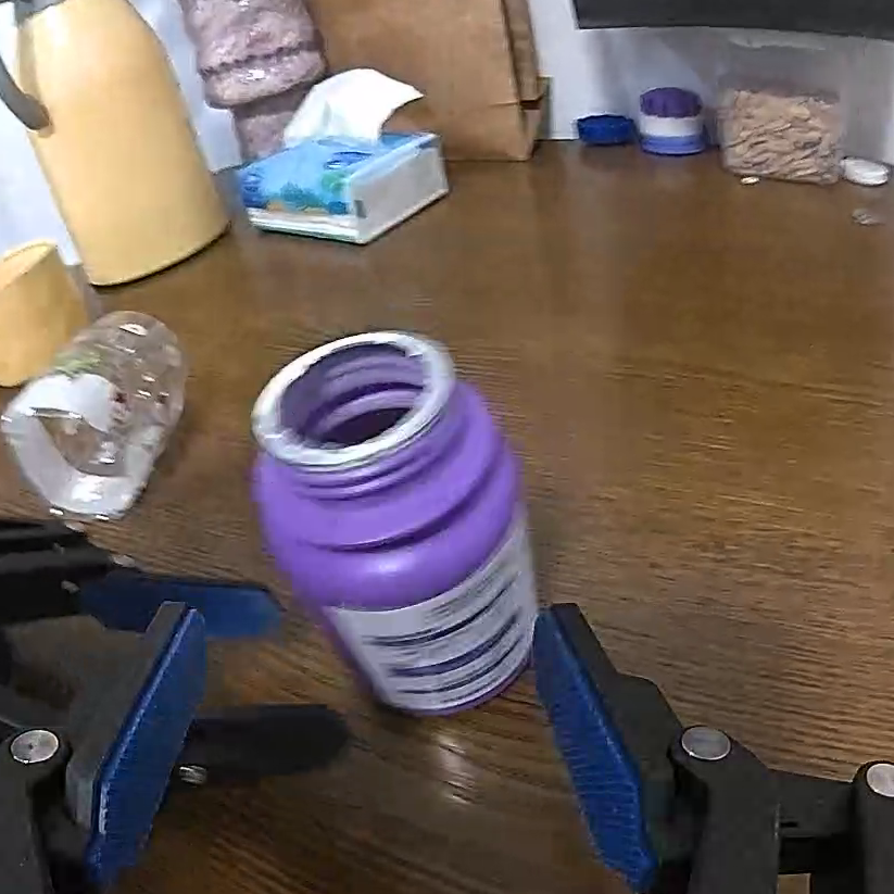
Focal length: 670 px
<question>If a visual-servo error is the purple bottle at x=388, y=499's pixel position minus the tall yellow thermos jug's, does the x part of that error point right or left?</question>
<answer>right</answer>
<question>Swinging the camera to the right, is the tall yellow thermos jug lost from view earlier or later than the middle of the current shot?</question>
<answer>earlier</answer>
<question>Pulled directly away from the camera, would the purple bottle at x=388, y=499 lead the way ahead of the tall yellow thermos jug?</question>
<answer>no</answer>
